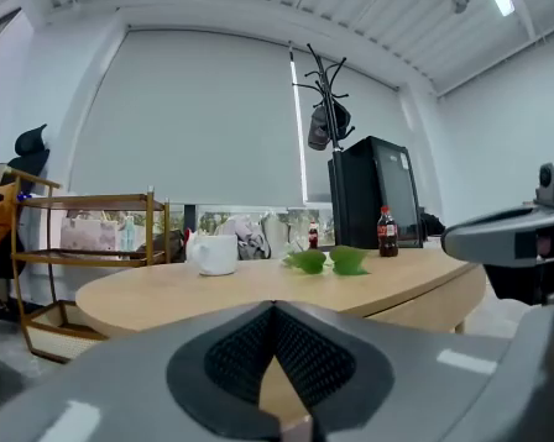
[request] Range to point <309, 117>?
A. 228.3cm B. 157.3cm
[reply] B
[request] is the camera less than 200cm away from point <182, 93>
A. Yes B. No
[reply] A
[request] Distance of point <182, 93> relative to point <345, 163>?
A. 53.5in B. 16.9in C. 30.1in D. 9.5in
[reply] A
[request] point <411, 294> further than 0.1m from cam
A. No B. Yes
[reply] B
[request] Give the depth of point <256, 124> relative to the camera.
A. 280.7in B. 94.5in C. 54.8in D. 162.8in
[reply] C
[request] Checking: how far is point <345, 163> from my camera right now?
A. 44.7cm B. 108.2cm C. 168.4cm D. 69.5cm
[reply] B
